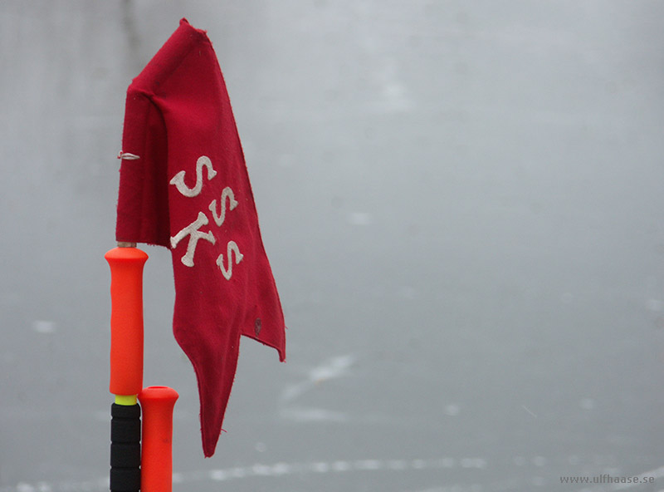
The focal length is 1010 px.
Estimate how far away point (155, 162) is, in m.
0.85
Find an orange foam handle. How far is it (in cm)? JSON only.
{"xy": [125, 319], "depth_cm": 85.1}
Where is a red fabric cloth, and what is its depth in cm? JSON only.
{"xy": [199, 215], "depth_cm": 83.2}
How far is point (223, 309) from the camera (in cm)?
84.1
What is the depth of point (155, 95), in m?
0.83
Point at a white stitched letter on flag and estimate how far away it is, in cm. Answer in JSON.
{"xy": [192, 238], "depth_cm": 82.0}
